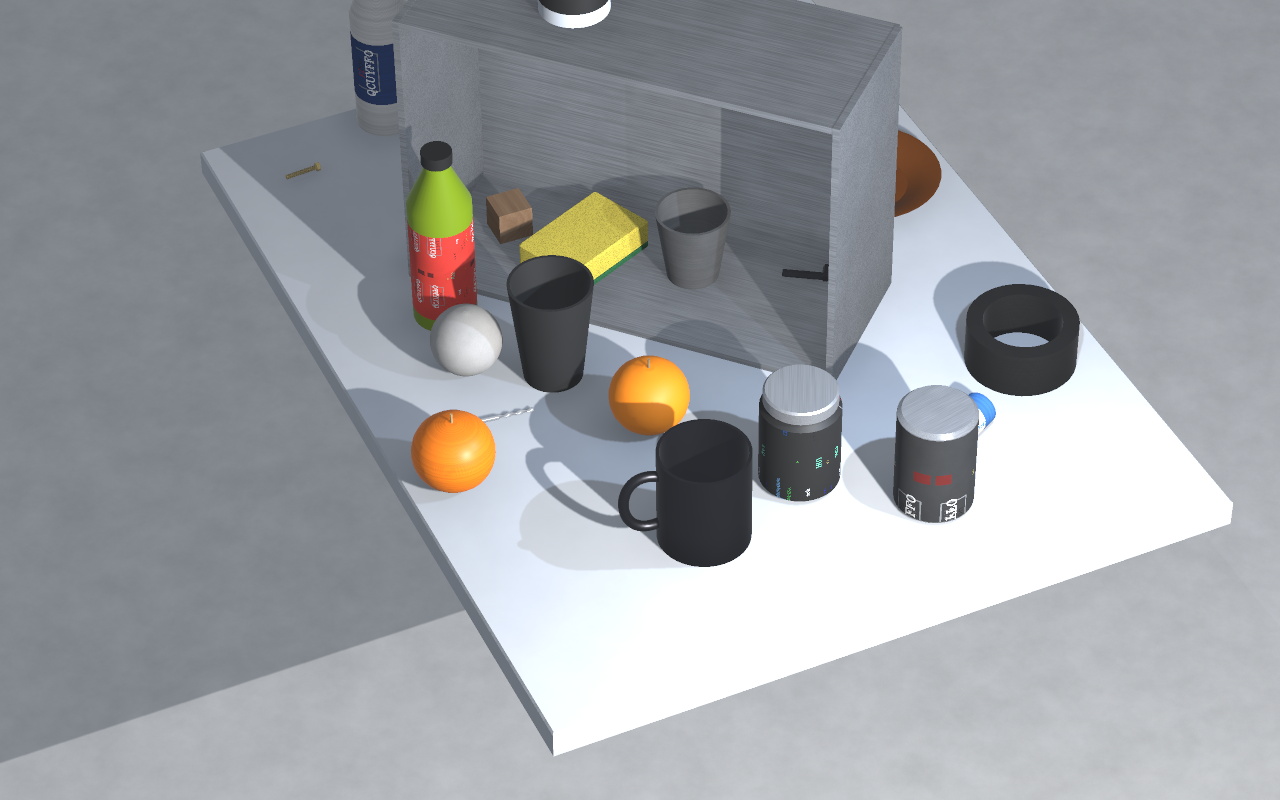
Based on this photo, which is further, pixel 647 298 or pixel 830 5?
pixel 830 5

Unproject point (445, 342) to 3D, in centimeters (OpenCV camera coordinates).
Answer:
(-18.3, -5.4, 362.3)

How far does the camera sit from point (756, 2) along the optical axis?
3.585 m

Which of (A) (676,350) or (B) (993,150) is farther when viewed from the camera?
(B) (993,150)

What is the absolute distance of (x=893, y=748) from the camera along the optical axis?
450.4 cm

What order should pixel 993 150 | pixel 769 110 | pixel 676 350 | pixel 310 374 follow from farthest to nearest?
pixel 993 150
pixel 310 374
pixel 676 350
pixel 769 110

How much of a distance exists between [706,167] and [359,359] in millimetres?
389

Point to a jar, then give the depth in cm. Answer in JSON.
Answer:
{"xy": [800, 433], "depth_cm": 346.7}

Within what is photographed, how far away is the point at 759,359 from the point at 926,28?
1.965m

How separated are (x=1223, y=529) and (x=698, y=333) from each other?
4.210 feet

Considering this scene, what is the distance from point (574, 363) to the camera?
362.8 centimetres

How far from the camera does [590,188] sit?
383.7 centimetres

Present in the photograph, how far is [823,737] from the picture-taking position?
4.519 metres

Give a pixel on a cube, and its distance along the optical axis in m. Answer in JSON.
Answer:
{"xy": [509, 216], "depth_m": 3.781}

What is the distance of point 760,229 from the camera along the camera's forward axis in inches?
148.92

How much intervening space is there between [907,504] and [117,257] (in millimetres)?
1952

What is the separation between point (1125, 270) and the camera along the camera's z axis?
202.42 inches

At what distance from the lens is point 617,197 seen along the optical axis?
12.567ft

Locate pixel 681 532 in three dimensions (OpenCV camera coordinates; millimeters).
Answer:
(37, 119, 3449)
